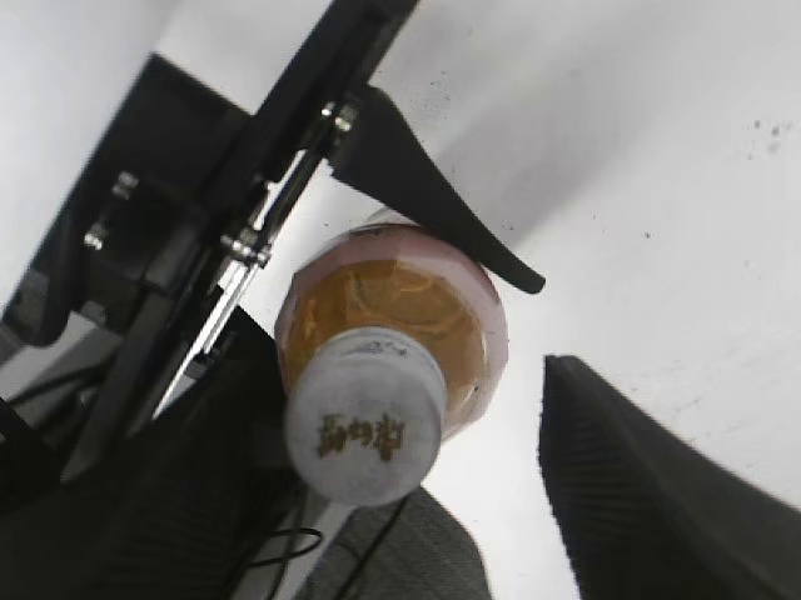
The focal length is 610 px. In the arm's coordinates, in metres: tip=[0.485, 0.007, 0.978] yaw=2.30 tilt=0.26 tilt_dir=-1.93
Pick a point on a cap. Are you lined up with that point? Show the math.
Cap: at (366, 431)
Where the gripper would land: (397, 405)
Error right in the picture ≈ -0.004 m
Error up in the picture ≈ 0.000 m
Picture right, in the arm's axes = (cos(yaw), sin(yaw)) = (cos(2.30), sin(2.30)) = (-0.666, 0.746)
Picture up, in the arm's axes = (-sin(yaw), cos(yaw)) = (-0.746, -0.666)
Move = error right × picture right + error up × picture up = -0.004 × (-0.666, 0.746) + 0.000 × (-0.746, -0.666) = (0.003, -0.003) m
New position = tip + move = (0.485, 0.007) + (0.003, -0.003) = (0.488, 0.004) m
Length of the move = √(0.003² + (-0.003)²) = 0.004 m
Lined up (within 0.02 m)? 0.004 < 0.02, so yes
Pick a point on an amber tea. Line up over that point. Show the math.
Amber tea: at (401, 301)
Where the gripper would land: (397, 405)
Error right in the picture ≈ -0.002 m
Error up in the picture ≈ 0.015 m
Picture right, in the arm's axes = (cos(yaw), sin(yaw)) = (cos(2.30), sin(2.30)) = (-0.666, 0.746)
Picture up, in the arm's axes = (-sin(yaw), cos(yaw)) = (-0.746, -0.666)
Move = error right × picture right + error up × picture up = -0.002 × (-0.666, 0.746) + 0.015 × (-0.746, -0.666) = (-0.010, -0.011) m
New position = tip + move = (0.485, 0.007) + (-0.010, -0.011) = (0.475, -0.004) m
Length of the move = √((-0.010)² + (-0.011)²) = 0.015 m
Lined up already (within 0.02 m)? 0.015 < 0.02, so yes
